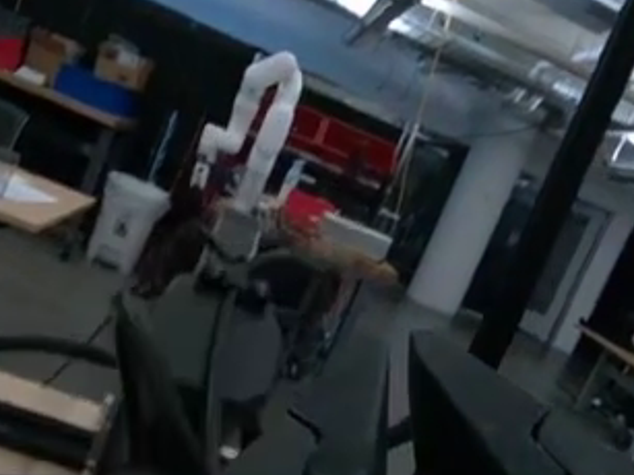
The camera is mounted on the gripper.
what is distance of the spot at (106, 434) to the camera 0.89 meters, roughly.
whether the spot at (127, 255) is farther from the viewer than the spot at (263, 449)
Write 1 for yes and 0 for no. 1
Depth estimate for the spot at (498, 100), please. The spot at (498, 100) sits about 5.48 meters away.
Depth-wise, the spot at (498, 133) or the spot at (65, 255): which comes first? The nearer one is the spot at (65, 255).
Measure how far the spot at (263, 449) and the spot at (498, 100) are from each other. That's roughly 5.73 meters.
